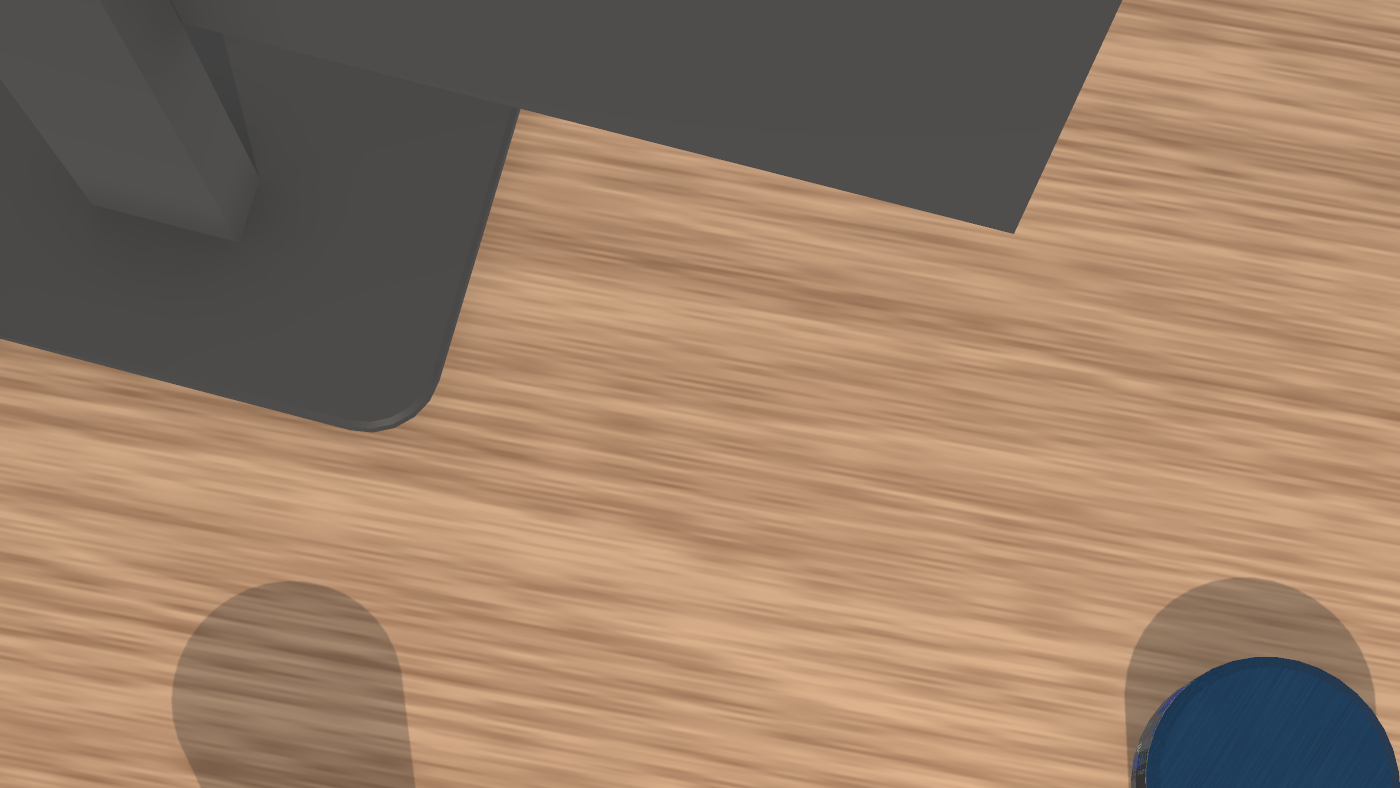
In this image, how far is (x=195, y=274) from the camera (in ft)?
2.816

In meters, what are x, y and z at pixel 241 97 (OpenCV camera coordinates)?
(-0.167, -0.108, 0.875)

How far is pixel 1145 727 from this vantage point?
0.829 meters

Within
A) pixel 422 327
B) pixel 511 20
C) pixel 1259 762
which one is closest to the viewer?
pixel 511 20

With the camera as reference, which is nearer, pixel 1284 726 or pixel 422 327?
pixel 1284 726

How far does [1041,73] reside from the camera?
0.600 meters

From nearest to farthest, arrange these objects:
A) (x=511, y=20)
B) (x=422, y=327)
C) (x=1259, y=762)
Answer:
(x=511, y=20) → (x=1259, y=762) → (x=422, y=327)

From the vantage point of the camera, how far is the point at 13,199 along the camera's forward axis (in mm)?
864

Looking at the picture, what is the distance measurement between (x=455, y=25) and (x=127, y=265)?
0.237 m

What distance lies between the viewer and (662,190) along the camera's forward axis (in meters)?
0.879

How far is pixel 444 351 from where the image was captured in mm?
855

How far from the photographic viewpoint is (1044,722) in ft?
2.737

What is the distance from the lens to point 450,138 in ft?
2.861

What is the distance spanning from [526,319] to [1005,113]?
280 mm

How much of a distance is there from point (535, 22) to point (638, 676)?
0.888ft

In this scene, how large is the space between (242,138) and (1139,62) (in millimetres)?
332

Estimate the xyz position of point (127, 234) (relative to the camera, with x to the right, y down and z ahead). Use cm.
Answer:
(-20.6, -5.7, 86.2)

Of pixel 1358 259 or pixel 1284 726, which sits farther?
pixel 1358 259

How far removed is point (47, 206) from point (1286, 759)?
18.67 inches

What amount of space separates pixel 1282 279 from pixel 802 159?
0.821 feet

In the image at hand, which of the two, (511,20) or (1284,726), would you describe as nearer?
(511,20)

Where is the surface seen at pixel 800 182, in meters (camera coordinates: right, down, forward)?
(0.037, -0.078, 0.880)

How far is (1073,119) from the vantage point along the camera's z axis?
88.8 centimetres
